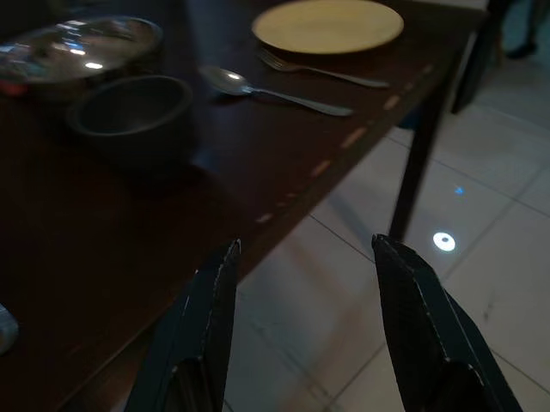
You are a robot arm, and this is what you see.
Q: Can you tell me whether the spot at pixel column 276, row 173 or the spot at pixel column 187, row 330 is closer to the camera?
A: spot at pixel column 187, row 330
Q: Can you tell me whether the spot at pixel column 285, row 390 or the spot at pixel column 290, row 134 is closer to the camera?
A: spot at pixel column 290, row 134
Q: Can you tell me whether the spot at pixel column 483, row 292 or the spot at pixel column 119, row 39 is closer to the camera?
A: spot at pixel column 119, row 39
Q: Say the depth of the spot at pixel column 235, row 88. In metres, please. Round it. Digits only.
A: 0.39
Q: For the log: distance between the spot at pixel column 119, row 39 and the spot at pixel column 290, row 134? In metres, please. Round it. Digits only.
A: 0.25
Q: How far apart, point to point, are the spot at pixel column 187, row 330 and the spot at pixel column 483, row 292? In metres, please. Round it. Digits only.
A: 1.04
